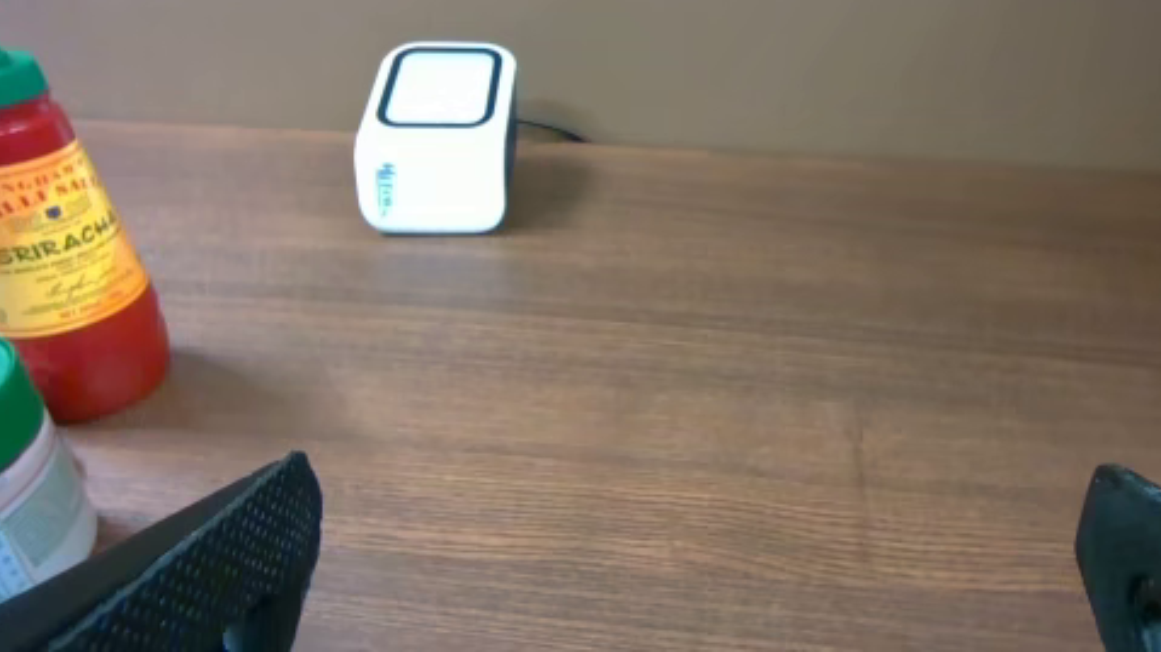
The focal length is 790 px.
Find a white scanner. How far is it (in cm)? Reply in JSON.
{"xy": [435, 132], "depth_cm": 47.9}
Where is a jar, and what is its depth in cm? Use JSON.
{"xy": [15, 522], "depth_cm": 24.5}
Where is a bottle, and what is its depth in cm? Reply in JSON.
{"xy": [59, 287], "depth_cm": 31.0}
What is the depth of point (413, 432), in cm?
34.2
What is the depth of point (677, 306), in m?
0.44
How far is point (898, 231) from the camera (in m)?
0.53
